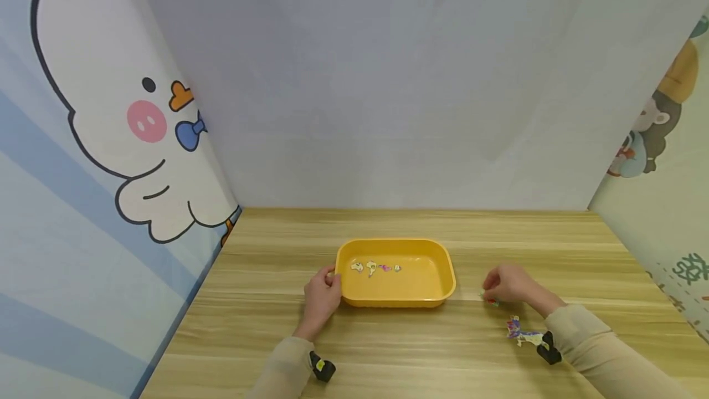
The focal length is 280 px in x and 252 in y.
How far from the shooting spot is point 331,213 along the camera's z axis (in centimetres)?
81.3

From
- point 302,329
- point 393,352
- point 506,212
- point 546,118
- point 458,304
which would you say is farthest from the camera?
point 506,212

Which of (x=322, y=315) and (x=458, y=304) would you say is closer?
(x=322, y=315)

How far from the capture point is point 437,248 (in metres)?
0.677

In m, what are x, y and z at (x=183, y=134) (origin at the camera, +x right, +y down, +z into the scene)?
(-0.399, -0.166, 0.640)

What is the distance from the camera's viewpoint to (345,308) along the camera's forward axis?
60.6 cm

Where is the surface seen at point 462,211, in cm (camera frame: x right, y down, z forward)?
(28.7, 3.2, 79.0)

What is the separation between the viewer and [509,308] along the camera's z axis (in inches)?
23.02

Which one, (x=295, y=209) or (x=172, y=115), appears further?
(x=295, y=209)

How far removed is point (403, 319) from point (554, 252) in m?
0.412

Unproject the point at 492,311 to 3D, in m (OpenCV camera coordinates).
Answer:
(0.273, 0.252, 0.578)

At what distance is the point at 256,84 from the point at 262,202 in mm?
358

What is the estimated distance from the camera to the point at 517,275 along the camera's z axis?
0.524 meters

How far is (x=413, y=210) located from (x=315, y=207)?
0.288m

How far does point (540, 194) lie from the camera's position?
2.530ft

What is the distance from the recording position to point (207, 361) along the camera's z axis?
52.0 centimetres

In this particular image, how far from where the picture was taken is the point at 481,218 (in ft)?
2.514

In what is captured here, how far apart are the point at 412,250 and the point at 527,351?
0.972 ft

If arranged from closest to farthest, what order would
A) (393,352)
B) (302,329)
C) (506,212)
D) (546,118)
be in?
(302,329) < (393,352) < (546,118) < (506,212)

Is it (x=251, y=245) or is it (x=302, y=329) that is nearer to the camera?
(x=302, y=329)

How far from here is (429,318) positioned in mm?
579

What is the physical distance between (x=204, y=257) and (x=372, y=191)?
1.524 ft

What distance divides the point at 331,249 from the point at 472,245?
0.352 m
